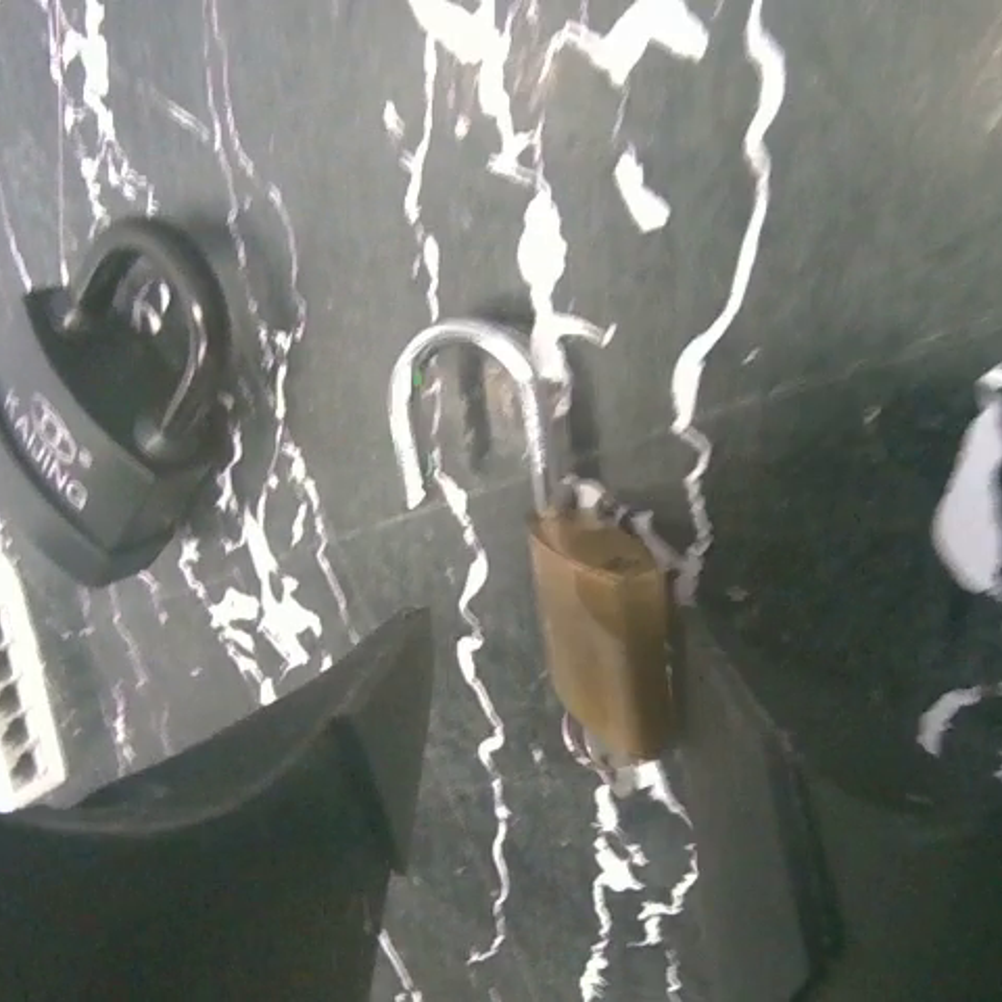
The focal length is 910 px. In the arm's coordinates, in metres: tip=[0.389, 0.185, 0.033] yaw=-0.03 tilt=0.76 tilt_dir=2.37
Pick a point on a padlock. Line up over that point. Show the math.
Padlock: at (86, 422)
Where the gripper would land: (541, 601)
Gap right in the picture ≈ -0.107 m
Gap up in the picture ≈ 0.017 m
Picture right, in the arm's axes = (cos(yaw), sin(yaw)) = (cos(-0.03), sin(-0.03)) = (1.000, -0.030)
Picture up, in the arm's axes = (-sin(yaw), cos(yaw)) = (0.030, 1.000)
Move = gap right * picture right + gap up * picture up = -0.107 * (1.000, -0.030) + 0.017 * (0.030, 1.000) = (-0.106, 0.020) m
Target = tip + move = (0.389, 0.185) + (-0.106, 0.020) = (0.283, 0.205) m
Length of the move = sqrt((-0.106)^2 + 0.020^2) = 0.108 m
Lined up before the move (within 0.02 m)? 0.108 >= 0.02, so no
